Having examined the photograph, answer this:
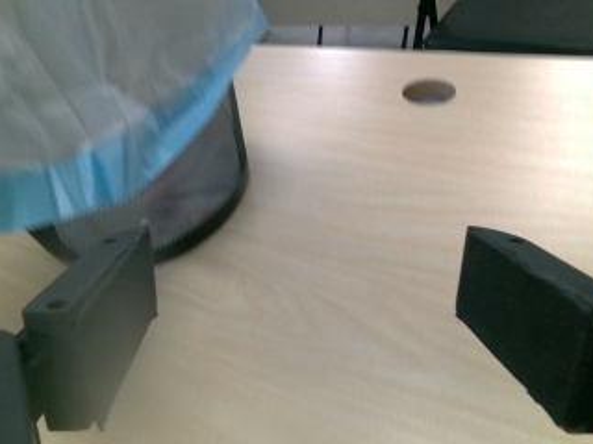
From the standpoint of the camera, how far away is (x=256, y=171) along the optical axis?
35.6 centimetres

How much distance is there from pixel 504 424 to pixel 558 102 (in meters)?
0.29

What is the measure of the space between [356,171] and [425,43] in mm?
854

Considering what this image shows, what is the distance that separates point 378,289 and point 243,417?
0.11 meters

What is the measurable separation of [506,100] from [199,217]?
297mm

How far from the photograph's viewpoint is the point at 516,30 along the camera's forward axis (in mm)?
980

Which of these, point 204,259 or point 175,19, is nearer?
point 175,19

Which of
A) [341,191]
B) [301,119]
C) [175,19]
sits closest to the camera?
[175,19]

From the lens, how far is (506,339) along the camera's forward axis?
0.285 feet

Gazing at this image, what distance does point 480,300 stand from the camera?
9.5cm

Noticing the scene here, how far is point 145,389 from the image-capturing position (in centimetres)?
22.8

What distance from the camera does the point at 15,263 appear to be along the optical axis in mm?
317

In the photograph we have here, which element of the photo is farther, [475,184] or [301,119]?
[301,119]

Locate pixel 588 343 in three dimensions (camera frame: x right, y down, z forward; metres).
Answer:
(0.047, 0.020, 0.068)

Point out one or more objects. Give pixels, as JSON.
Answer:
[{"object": "black mesh bin", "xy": [193, 189]}]

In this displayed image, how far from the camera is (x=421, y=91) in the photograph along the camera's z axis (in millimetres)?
409

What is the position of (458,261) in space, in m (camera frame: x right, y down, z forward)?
(0.102, 0.025, 0.263)

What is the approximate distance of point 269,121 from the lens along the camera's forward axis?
0.41 meters
